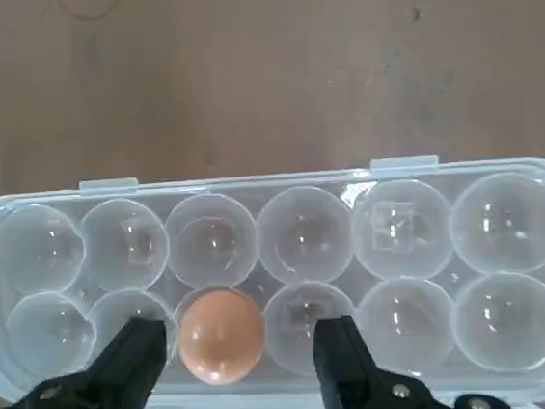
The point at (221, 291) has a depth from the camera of 19 cm.
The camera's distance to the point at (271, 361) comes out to 20 cm.
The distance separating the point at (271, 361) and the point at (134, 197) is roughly 11 cm.
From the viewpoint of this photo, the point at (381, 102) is 21 cm away.
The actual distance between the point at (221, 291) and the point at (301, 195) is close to 6 cm.
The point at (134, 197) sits 19 cm from the camera.
